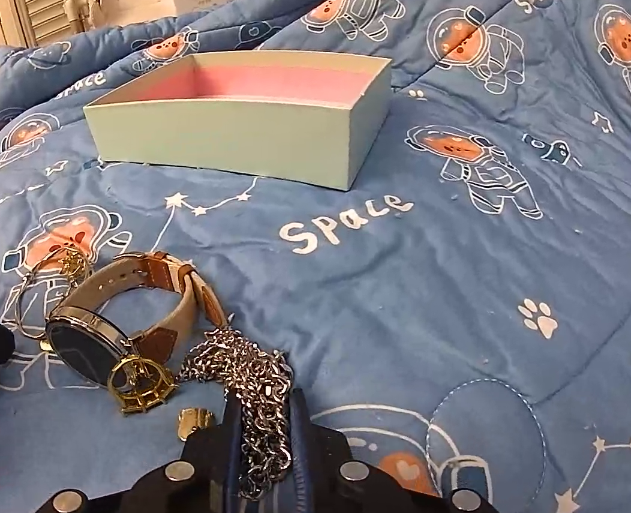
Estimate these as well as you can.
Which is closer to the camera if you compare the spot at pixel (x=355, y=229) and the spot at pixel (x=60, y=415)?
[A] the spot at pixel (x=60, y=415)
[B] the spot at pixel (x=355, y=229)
[A] the spot at pixel (x=60, y=415)

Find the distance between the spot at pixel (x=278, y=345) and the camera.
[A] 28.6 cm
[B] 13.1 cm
[B] 13.1 cm

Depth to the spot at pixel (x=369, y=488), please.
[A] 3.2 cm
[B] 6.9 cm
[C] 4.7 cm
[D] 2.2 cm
[B] 6.9 cm

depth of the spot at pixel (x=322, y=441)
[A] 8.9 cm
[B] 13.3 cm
[A] 8.9 cm

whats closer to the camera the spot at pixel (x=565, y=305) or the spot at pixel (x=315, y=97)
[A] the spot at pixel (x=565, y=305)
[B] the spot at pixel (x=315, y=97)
[A] the spot at pixel (x=565, y=305)

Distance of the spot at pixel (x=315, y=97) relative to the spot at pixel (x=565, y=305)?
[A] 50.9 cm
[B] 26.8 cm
[B] 26.8 cm

